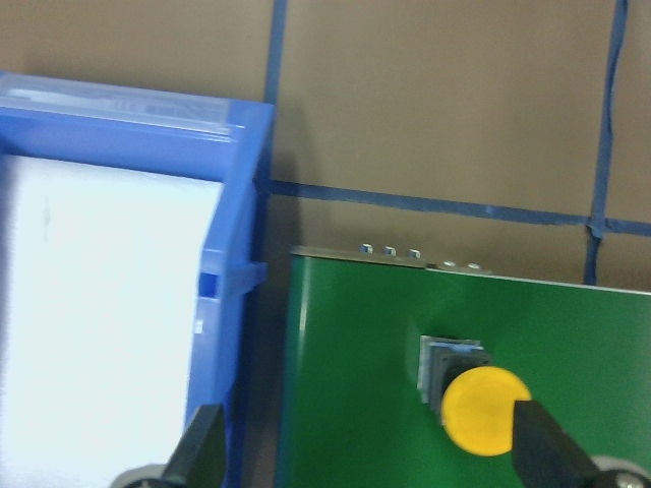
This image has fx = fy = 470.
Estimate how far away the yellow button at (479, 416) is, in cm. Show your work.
Real span ≈ 4.0 cm
Endpoints: (466, 451), (498, 368)
Span in the image = √((498 − 466)² + (451 − 368)²) = 89 px
Distance from the camera = focal length × real span ÷ span in the image = 470 × 4.0 ÷ 89 = 21.1 cm
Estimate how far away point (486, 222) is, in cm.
34.3
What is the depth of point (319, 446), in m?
0.272
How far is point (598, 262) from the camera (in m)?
0.342
